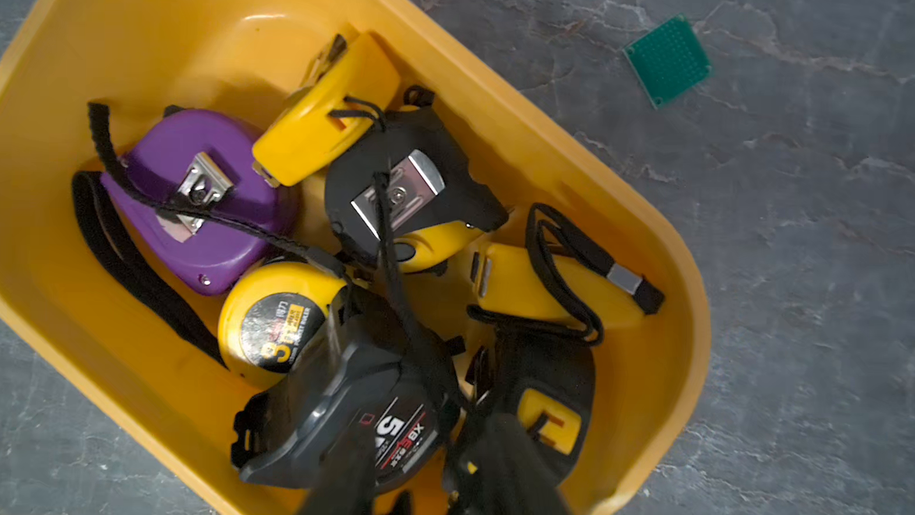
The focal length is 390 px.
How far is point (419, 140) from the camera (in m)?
0.147
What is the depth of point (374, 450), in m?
0.073
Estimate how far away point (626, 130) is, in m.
0.185
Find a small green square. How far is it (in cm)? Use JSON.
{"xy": [667, 57], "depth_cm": 18.1}
